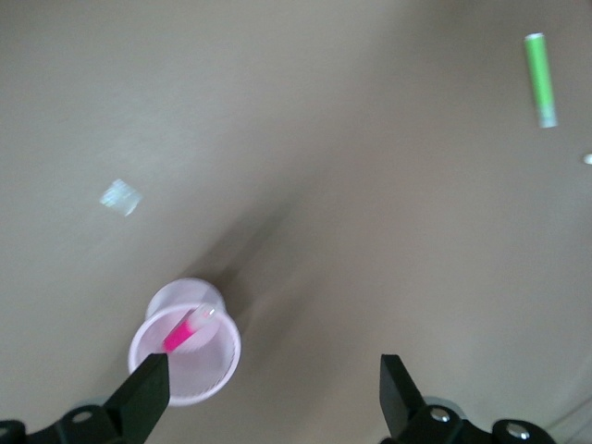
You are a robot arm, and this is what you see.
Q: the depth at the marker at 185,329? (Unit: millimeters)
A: Roughly 349 millimeters.
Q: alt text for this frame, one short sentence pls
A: A pale cup with a pink item inside sits near a gripper, with a green item farther away.
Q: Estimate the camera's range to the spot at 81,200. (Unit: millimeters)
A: 350 millimeters.
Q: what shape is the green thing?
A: long, thin cylinder
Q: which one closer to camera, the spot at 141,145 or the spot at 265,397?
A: The spot at 141,145, by the look of it.
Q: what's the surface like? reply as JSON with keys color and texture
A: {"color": "greyish beige", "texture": "smooth"}
